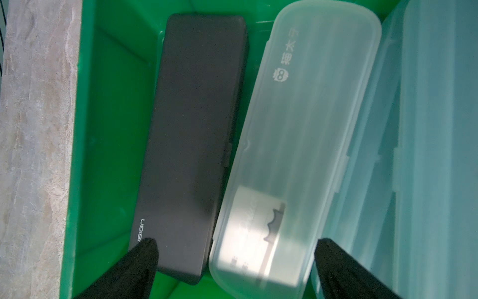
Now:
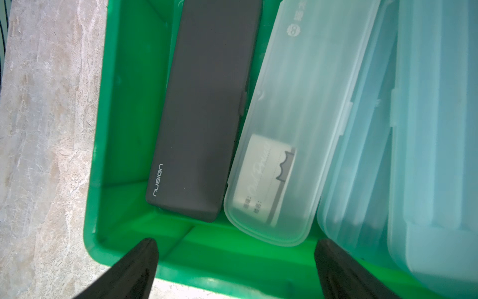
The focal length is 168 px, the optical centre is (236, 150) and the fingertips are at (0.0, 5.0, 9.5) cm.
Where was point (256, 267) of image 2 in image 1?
out of view
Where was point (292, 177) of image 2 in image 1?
[281, 237]
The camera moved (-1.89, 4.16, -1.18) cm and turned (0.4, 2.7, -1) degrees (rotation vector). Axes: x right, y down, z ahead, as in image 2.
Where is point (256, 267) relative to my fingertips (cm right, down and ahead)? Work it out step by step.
In image 1: out of view, so can't triangulate
Estimated depth ≈ 11.2 cm
Right of the camera ≈ 1.4 cm
Down from the camera ≈ 7.3 cm
Offset = (right, down, depth) − fingertips = (1.4, 7.3, 11.2) − (0.0, 5.0, 9.5) = (1.4, 2.3, 1.7) cm
Is that point where the fingertips would close? no
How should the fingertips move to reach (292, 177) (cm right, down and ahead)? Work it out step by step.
In image 1: (281, 237)
Lens distortion: small
Corrected for the turn = (281, 237) rotated by (-0.4, -2.7, 1) degrees = (271, 238)
Parallax in y = 238 − 177 = 61 px
Pixels from centre = 238 − 150 = 88 px
Depth = (focal length × move down − pixels from centre × move ahead) / parallax = (168 × 4.16 − 88 × (-1.18)) / 61 = (698.88 − (-103.84)) / 61 = 802.72 / 61 = 13.2 cm
Right of the camera = (x − centre x) × depth / focal length = (292 − 236) × 13.2 / 168 = 4.4 cm
Down from the camera = (y − centre y) × depth / focal length = (177 − 150) × 13.2 / 168 = 2.1 cm
Offset = (right, down, depth) − fingertips = (4.4, 2.1, 13.2) − (0.0, 5.0, 9.5) = (4.4, -2.9, 3.7) cm
Is that point where the fingertips would close? no
